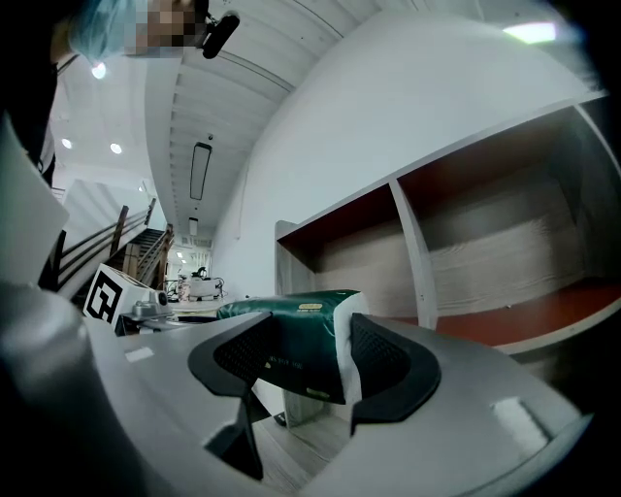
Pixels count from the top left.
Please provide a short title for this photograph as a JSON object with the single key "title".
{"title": "Gripper Holding a Green Package Beside a Shelf"}

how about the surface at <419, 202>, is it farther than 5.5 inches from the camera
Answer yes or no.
yes

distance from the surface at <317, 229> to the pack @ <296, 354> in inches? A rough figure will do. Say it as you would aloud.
ten inches

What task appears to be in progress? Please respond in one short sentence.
A gripper is holding a green package near an empty shelf.

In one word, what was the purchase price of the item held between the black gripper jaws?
Unknown

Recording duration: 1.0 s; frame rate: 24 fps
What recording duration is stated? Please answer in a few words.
1.0 s

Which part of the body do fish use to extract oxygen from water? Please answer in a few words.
Their gills.

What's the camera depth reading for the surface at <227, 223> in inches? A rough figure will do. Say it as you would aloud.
seventy-seven inches

